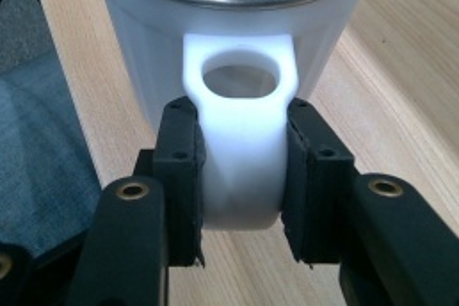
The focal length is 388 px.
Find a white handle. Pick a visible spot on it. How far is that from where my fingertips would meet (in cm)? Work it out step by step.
Where the fingertips would meet: at (232, 120), depth ~ 11.2 cm
White handle: at (239, 143), depth ~ 7.5 cm
Ahead = object depth - fingertip depth = 7.5 - 11.2 = -3.7 cm
Right of the fingertips ~ -0.2 cm
Down from the fingertips ~ 0.2 cm
Total distance = sqrt(ahead**2 + right**2 + down**2) = sqrt((-3.7)**2 + (-0.2)**2 + 0.2**2) = 3.7 cm
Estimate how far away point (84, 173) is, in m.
0.263
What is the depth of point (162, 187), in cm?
6.7
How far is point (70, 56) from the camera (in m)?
0.205
